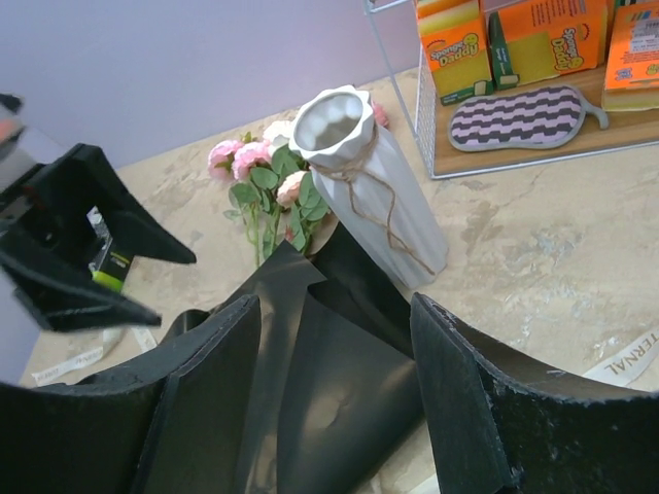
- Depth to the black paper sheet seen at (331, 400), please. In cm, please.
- I'd estimate 38.4cm.
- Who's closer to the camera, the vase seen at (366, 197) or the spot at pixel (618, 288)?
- The nearer one is the vase seen at (366, 197).
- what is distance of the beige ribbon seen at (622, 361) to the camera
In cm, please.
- I'd estimate 34.8cm.
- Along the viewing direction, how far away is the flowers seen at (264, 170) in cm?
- Its depth is about 60.7cm.
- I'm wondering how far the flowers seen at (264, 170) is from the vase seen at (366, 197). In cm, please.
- Roughly 32.1cm.
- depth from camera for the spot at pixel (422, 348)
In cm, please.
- It's roughly 12.8cm from the lens.
